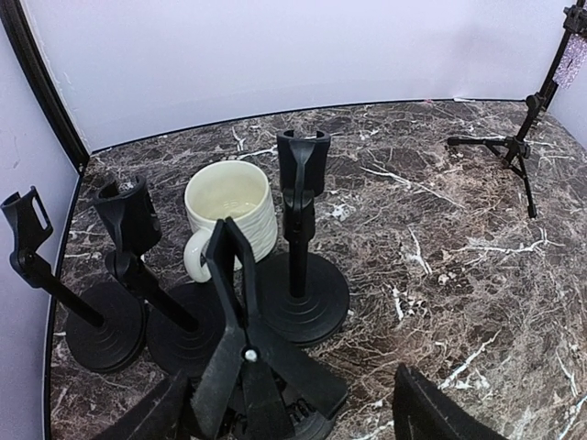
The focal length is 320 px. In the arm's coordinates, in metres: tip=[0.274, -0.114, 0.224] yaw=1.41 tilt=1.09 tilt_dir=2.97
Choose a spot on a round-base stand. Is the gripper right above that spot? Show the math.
Round-base stand: pixel (105, 348)
Spot straight below the gripper: (291, 417)
Offset right in the image ≈ -0.201 m
Offset up in the image ≈ 0.054 m
Image right, in the arm's axes = (cos(yaw), sin(yaw)) = (cos(1.41), sin(1.41)) = (0.160, 0.987)
Image up, in the arm's axes = (-sin(yaw), cos(yaw)) = (-0.987, 0.160)
Move = offset right * image right + offset up * image up = -0.201 * (0.160, 0.987) + 0.054 * (-0.987, 0.160) = (-0.085, -0.190) m
Target = tip + move = (0.274, -0.114) + (-0.085, -0.190) = (0.189, -0.304) m
Length of the move = sqrt((-0.085)^2 + (-0.190)^2) = 0.208 m
Lined up (within 0.02 m)? 0.208 >= 0.02, so no
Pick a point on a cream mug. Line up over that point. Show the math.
Cream mug: pixel (229, 188)
Spot straight below the gripper: (291, 417)
Offset right in the image ≈ -0.068 m
Offset up in the image ≈ 0.235 m
Image right, in the arm's axes = (cos(yaw), sin(yaw)) = (cos(1.41), sin(1.41)) = (0.160, 0.987)
Image up, in the arm's axes = (-sin(yaw), cos(yaw)) = (-0.987, 0.160)
Move = offset right * image right + offset up * image up = -0.068 * (0.160, 0.987) + 0.235 * (-0.987, 0.160) = (-0.243, -0.030) m
Target = tip + move = (0.274, -0.114) + (-0.243, -0.030) = (0.031, -0.144) m
Length of the move = sqrt((-0.243)^2 + (-0.030)^2) = 0.245 m
Lined up to begin with (within 0.02 m)? 0.245 >= 0.02, so no
